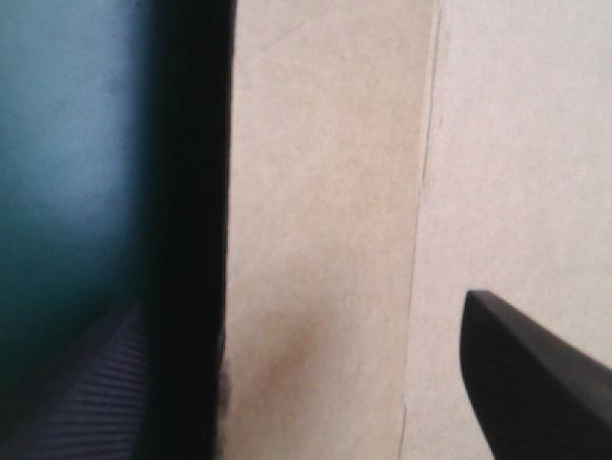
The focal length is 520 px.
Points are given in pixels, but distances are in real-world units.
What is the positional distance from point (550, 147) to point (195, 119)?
0.16 m

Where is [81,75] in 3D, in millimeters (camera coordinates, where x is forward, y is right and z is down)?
(126, -55, -38)

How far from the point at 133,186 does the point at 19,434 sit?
0.251ft

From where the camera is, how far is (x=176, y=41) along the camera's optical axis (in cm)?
13.6

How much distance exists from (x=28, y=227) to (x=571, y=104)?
8.61 inches

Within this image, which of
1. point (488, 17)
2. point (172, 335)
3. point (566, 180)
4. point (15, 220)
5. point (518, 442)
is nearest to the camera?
point (518, 442)

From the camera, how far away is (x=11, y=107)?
0.392 feet

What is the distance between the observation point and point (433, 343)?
0.689ft

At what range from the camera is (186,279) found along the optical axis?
0.484ft

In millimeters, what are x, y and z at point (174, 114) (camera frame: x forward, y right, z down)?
(138, -36, -31)

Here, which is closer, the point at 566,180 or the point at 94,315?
the point at 94,315

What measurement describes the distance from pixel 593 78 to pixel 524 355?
0.19 meters

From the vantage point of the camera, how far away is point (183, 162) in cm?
14.2

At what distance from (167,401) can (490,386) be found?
0.09m

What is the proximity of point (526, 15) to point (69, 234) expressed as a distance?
187mm

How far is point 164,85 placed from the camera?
13.6cm

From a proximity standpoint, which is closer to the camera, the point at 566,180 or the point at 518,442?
the point at 518,442

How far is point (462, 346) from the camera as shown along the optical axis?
0.396 ft

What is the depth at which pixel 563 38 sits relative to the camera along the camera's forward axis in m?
0.22

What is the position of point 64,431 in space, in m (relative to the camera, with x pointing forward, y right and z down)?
(0.082, -0.037, 0.031)

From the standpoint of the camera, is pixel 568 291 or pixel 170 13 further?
pixel 568 291

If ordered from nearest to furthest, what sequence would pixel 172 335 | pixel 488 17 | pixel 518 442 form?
pixel 518 442
pixel 172 335
pixel 488 17

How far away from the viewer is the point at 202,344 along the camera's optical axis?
6.02 inches
